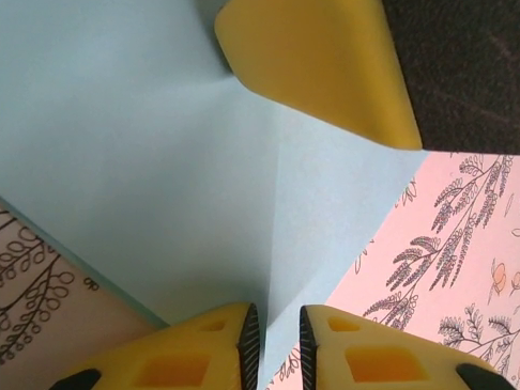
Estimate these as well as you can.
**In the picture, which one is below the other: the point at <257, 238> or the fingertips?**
The fingertips.

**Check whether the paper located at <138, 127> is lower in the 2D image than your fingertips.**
No.

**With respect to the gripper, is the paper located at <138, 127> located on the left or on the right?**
Left.

